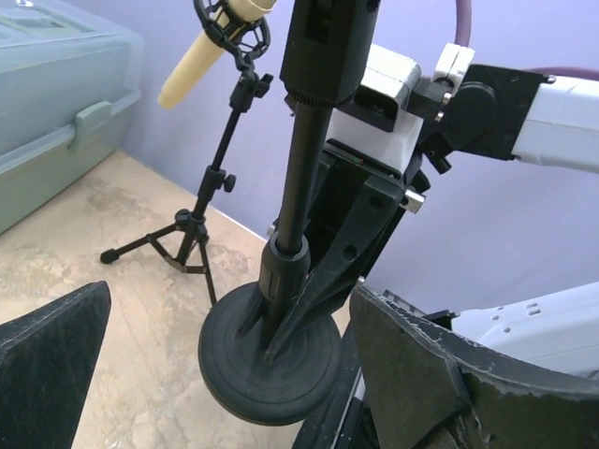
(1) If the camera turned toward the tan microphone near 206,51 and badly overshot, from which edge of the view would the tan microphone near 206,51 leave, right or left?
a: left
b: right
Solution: b
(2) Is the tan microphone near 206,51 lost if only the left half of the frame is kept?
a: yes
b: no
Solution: b
